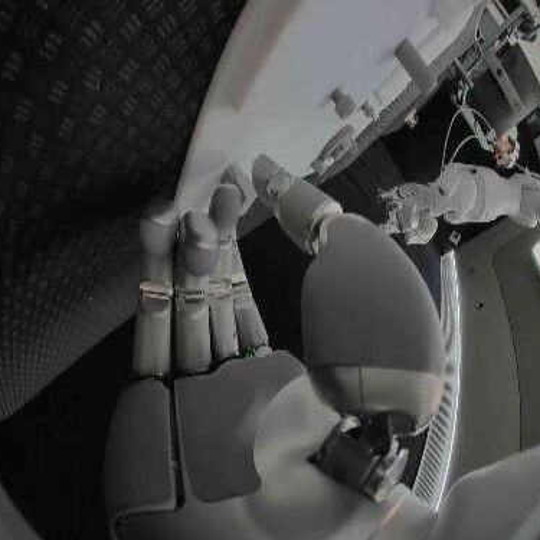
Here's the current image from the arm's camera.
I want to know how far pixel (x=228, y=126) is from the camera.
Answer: 8.7 centimetres
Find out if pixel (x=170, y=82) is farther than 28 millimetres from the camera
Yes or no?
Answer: Yes
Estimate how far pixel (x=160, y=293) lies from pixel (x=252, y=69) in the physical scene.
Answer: 8.8 centimetres
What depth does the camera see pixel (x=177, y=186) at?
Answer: 11.0 centimetres
